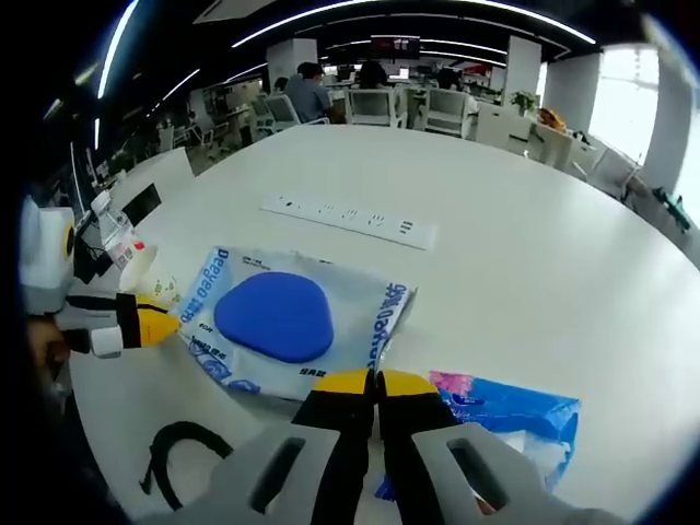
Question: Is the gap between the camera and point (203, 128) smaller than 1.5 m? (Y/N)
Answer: N

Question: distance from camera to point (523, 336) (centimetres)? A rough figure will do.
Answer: 19 cm

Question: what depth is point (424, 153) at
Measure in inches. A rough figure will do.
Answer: 21 in

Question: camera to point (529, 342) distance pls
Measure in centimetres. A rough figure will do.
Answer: 19 cm

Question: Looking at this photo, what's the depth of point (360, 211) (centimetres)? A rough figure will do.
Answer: 34 cm

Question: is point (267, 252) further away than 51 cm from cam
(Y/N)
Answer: N

